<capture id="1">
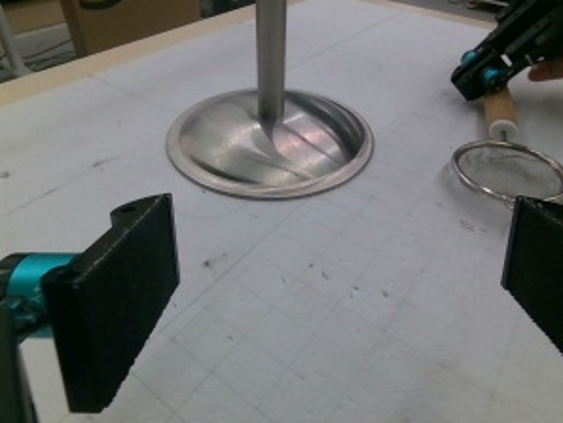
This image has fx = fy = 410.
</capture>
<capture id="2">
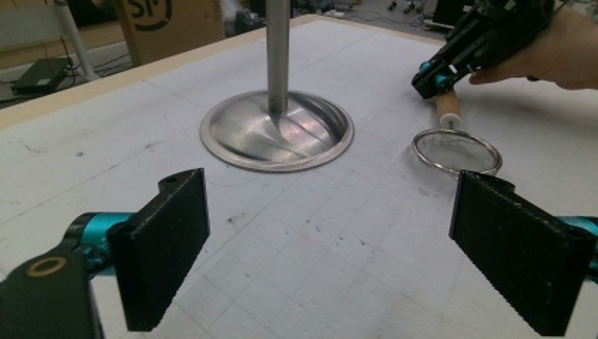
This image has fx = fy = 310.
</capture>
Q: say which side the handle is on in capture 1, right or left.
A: Right.
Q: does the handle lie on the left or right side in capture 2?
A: Right.
